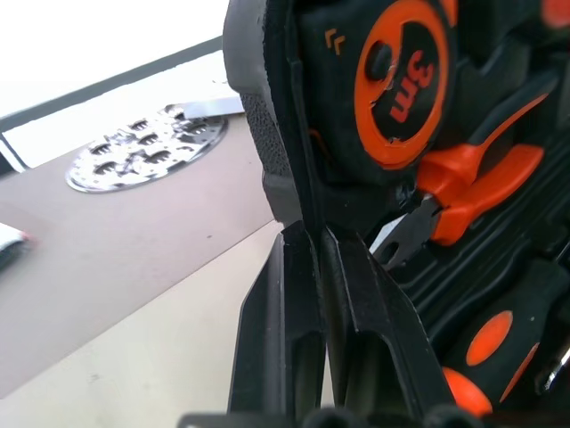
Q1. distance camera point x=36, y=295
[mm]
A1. 258 mm

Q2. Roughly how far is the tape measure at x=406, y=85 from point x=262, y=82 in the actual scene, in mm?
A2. 45 mm

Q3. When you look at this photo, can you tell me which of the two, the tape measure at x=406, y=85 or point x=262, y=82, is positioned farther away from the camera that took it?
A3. the tape measure at x=406, y=85

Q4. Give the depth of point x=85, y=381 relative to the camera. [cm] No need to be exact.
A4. 19 cm

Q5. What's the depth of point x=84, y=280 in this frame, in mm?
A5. 259 mm

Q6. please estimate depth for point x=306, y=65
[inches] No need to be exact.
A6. 3 in

